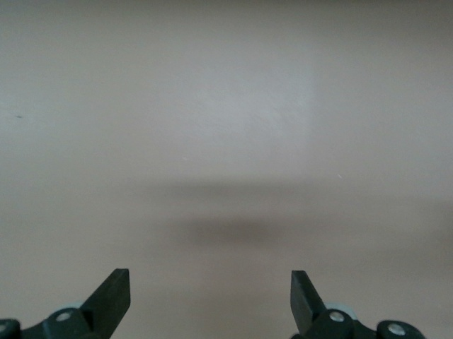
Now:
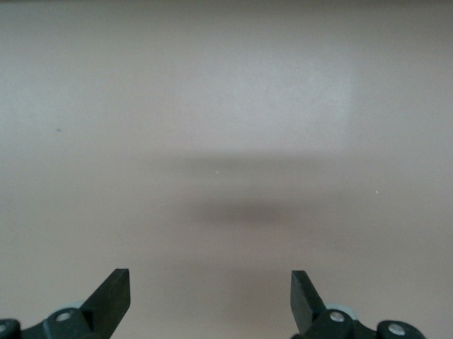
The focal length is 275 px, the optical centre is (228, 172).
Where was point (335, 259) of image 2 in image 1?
[301, 242]
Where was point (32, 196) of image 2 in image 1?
out of view
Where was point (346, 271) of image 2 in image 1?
[312, 254]
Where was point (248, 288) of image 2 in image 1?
[216, 276]
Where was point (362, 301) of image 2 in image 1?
[328, 284]
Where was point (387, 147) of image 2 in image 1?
[345, 130]
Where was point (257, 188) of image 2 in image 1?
[222, 173]
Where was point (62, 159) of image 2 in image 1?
[21, 147]
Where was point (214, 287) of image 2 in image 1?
[181, 277]
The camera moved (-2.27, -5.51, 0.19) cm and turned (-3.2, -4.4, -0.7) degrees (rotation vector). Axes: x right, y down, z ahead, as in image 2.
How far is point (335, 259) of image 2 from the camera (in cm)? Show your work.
In image 1: (301, 242)
Lens distortion: small
Corrected for the turn = (301, 242) rotated by (3.2, 4.4, 0.7) degrees = (322, 228)
Parallax in y = 228 - 259 = -31 px
Pixels from centre = 228 - 172 = 56 px
Depth = (focal length * move down - pixels from centre * move ahead) / parallax = (275 * (-5.51) - 56 * 0.19) / (-31) = (-1515.25 - 10.64) / (-31) = -1525.89 / (-31) = 49.2 cm
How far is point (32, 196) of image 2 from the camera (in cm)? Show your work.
In image 1: out of view, so can't triangulate
Estimated depth ~ 54.3 cm
